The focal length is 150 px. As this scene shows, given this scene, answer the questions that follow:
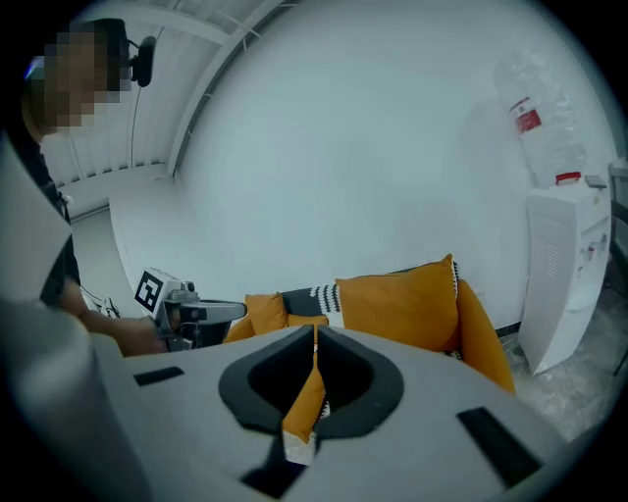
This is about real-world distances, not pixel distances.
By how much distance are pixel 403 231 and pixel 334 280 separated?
0.485 m

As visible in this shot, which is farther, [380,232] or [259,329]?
[259,329]

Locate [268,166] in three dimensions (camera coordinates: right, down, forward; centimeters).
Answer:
(-30.1, -55.0, 85.5)

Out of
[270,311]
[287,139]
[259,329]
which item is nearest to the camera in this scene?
[287,139]

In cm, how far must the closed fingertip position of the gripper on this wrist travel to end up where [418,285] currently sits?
53.1

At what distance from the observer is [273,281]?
1190 millimetres

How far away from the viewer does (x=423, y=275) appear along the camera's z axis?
47.7cm

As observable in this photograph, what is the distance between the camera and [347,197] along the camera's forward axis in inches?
27.28

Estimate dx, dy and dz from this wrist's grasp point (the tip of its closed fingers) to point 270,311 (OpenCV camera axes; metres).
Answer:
(-0.308, 0.372, 0.875)

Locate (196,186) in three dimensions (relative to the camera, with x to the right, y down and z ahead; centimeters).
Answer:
(-143.4, -78.5, 143.1)

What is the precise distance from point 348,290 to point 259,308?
75.4 centimetres

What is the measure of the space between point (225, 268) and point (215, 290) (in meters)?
0.443

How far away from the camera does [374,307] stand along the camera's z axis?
1.817ft

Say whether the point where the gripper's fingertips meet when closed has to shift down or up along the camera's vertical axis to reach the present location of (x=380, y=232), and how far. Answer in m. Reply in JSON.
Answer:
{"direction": "up", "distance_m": 0.142}

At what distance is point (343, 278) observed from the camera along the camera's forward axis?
2.808 feet

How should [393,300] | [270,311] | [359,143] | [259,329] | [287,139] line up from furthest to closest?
[259,329], [270,311], [287,139], [359,143], [393,300]

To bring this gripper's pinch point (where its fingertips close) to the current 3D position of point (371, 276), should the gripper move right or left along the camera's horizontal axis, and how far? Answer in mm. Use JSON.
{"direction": "right", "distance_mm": 262}

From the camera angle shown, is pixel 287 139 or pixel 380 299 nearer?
pixel 380 299

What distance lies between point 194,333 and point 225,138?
4.817 ft

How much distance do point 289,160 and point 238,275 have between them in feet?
3.988

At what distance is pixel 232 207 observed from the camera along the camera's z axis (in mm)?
1164

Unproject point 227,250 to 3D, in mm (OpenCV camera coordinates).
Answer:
(-919, -9, 1418)

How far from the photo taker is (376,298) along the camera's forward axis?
0.555 metres

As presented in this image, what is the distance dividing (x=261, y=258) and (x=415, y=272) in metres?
1.054

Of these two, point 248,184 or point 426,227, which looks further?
point 248,184

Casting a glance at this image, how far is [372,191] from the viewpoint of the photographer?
0.627 meters

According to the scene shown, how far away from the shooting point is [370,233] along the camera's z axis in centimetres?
69.8
